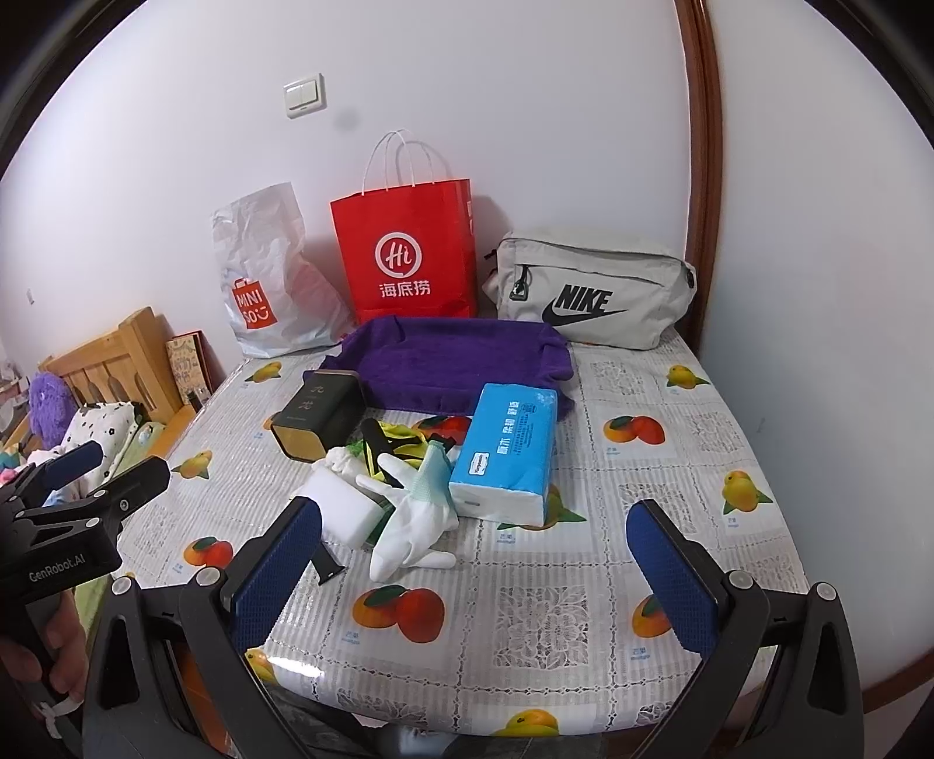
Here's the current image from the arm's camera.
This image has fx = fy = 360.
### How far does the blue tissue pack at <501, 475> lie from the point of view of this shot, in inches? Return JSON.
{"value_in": 12.7}

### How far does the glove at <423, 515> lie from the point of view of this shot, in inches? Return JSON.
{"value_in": 12.1}

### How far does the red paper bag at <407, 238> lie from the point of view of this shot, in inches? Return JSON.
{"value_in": 22.1}

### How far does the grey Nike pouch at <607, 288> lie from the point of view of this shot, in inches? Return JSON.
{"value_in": 21.7}

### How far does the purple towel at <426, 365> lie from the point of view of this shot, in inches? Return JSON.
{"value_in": 22.8}

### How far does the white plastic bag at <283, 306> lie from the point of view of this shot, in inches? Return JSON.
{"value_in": 22.1}

